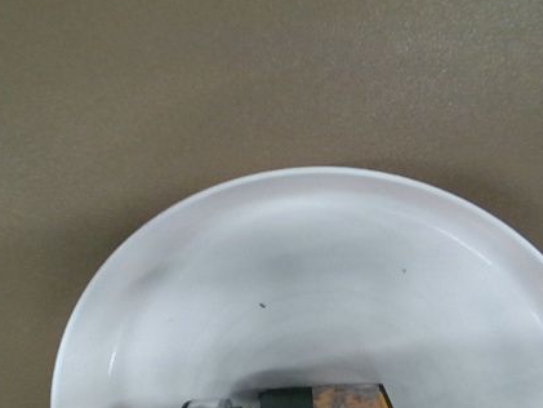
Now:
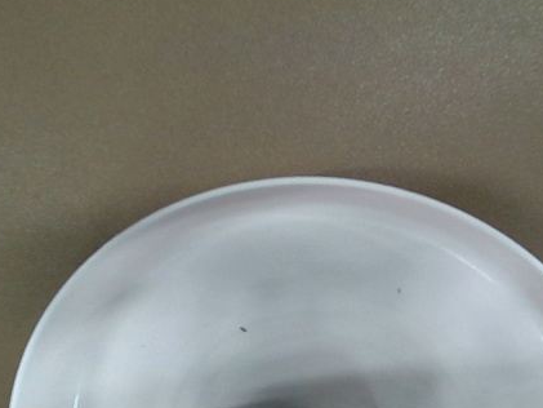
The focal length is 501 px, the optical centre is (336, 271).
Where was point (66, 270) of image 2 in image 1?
[101, 251]
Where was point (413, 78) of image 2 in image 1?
[418, 78]
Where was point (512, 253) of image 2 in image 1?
[506, 236]
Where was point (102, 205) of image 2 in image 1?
[135, 192]
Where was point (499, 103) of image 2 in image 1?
[496, 101]
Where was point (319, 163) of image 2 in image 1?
[332, 155]
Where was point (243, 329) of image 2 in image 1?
[262, 305]
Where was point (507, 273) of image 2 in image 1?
[501, 254]
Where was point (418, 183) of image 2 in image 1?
[422, 174]
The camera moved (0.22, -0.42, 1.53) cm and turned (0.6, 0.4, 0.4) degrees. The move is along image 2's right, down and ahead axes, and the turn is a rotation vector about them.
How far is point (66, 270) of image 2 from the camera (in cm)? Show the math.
Match in image 1: (101, 251)
Lens distortion: small
Corrected for the turn = (101, 251) rotated by (-0.6, -0.4, -0.4) degrees = (97, 258)
Disparity in x = 97 − 66 = 31 px
Pixels from centre = 97 − 336 = -239 px
Depth = (focal length × move right − pixels from centre × move ahead) ÷ disparity = (501 × 0.22 − (-239) × 1.53) ÷ 31 = (110.22 − (-365.67)) ÷ 31 = 475.89 ÷ 31 = 15.4 cm
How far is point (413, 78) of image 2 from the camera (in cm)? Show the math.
Match in image 1: (418, 78)
Lens distortion: small
Corrected for the turn = (418, 78) rotated by (-0.6, -0.4, -0.4) degrees = (413, 84)
Disparity in y = 84 − 78 = 6 px, too small to triangulate
Estimated depth ≈ 13.6 cm
